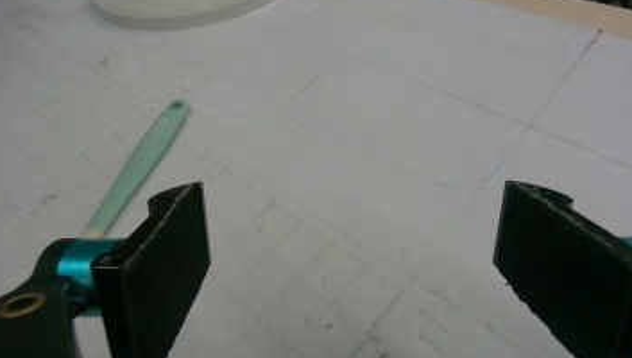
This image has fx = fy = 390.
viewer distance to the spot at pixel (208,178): 21.5 cm
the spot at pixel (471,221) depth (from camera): 18.4 cm
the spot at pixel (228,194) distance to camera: 20.6 cm
